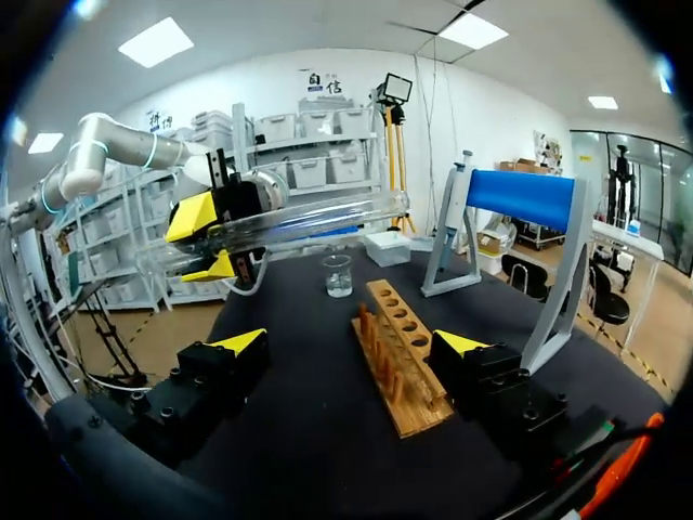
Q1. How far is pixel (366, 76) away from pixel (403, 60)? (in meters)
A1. 0.60

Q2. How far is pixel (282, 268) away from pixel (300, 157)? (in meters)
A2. 1.68

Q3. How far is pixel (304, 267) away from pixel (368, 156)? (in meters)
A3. 1.75

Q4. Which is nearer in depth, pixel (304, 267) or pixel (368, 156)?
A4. pixel (304, 267)

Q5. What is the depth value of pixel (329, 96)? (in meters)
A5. 2.02

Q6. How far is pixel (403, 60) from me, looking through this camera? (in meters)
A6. 2.01

